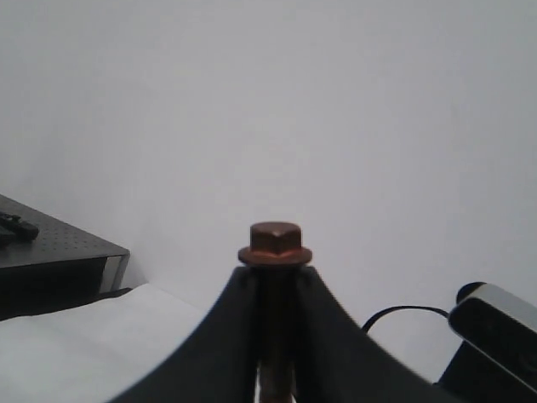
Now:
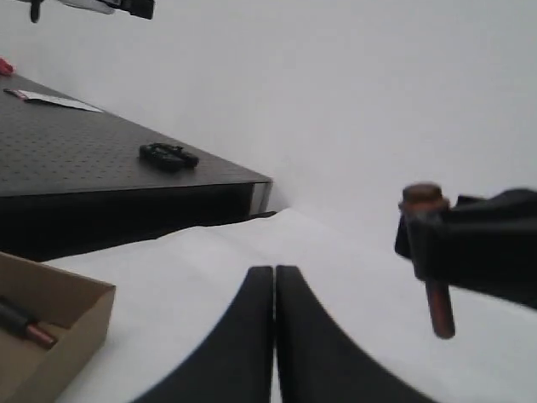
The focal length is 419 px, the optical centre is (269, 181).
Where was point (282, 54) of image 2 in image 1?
[147, 123]
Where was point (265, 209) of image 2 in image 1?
[118, 286]
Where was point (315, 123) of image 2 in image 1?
[177, 195]
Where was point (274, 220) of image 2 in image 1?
[124, 300]
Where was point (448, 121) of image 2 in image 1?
[301, 200]
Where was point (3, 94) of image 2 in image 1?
out of view
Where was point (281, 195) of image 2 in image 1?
[138, 269]
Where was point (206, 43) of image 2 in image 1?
[64, 102]
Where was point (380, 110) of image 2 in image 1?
[241, 185]
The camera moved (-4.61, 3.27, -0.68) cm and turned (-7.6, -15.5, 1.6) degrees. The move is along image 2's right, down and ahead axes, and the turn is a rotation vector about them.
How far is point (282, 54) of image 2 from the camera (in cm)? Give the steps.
Match in image 1: (147, 123)
Lens distortion: small
Without the rotation = (147, 123) rotated by (7.6, 15.5, -1.6) degrees = (260, 70)
Shift in x = 260 - 282 = -22 px
Pixels from centre = 260 - 269 = -9 px
Depth = (focal length * move right - pixels from centre * move ahead) / shift = (419 * (-4.61) - (-9) * (-0.68)) / (-22) = (-1931.59 - 6.12) / (-22) = -1937.71 / (-22) = 88.1 cm
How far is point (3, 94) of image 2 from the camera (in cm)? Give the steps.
Match in image 1: out of view, so can't triangulate
Depth by eye ~ 101.0 cm
